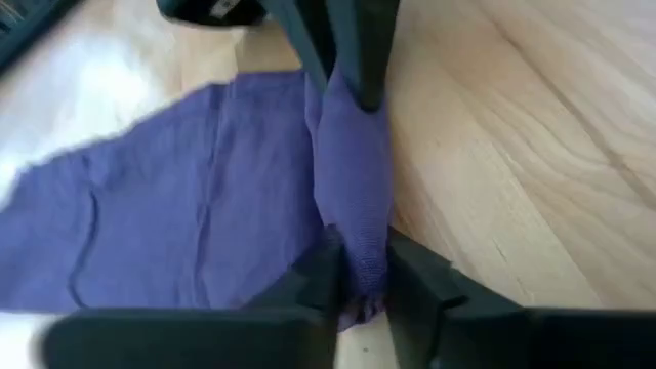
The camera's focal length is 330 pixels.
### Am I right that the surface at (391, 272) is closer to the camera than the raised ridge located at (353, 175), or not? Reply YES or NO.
YES

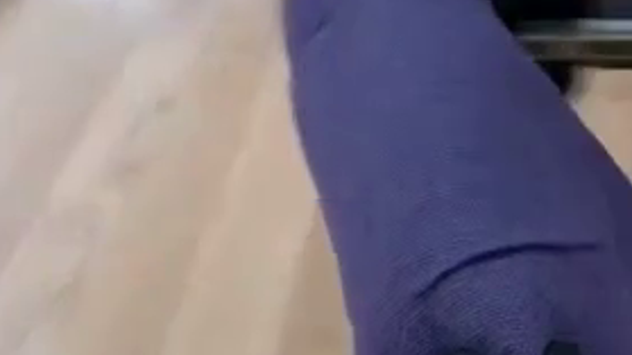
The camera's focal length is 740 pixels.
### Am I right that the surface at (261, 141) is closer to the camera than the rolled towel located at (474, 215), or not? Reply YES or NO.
NO

